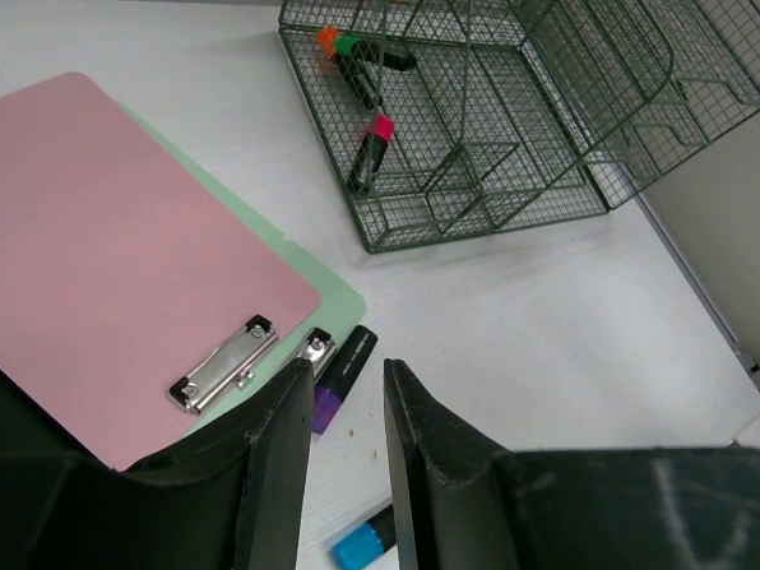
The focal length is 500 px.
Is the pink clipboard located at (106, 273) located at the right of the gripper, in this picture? No.
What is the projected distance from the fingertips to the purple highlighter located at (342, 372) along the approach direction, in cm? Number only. 14.4
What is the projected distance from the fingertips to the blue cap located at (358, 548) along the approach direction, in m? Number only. 0.015
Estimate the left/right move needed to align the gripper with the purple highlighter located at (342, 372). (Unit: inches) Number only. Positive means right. -0.6
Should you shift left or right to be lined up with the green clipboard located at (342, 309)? left
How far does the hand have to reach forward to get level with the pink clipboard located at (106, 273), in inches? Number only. 7.3
